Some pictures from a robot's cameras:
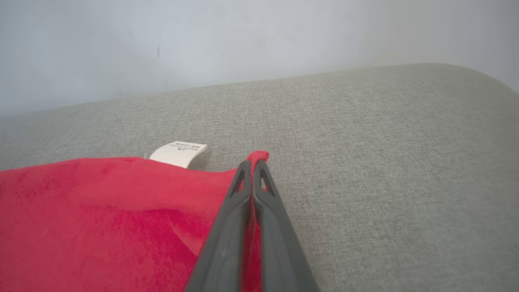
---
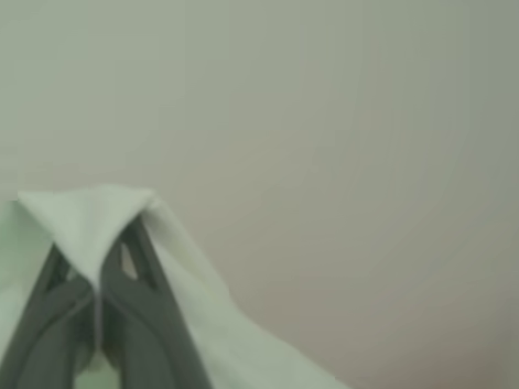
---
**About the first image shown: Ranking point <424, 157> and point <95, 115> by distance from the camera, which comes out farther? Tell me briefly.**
Point <95, 115>, it's more distant.

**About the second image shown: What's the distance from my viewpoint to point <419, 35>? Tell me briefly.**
37.4 cm.

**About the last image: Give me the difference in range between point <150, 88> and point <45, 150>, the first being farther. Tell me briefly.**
By about 3.4 cm.

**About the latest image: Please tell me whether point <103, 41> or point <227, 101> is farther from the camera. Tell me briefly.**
Point <227, 101> is the more distant one.

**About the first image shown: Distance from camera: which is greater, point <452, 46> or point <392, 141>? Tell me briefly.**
Point <452, 46>, I'd say.

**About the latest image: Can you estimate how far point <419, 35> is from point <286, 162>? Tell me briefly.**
Close to 12.2 cm.

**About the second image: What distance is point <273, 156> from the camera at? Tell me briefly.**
Approximately 32.1 cm.

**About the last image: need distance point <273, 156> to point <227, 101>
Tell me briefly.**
approx 5.2 cm

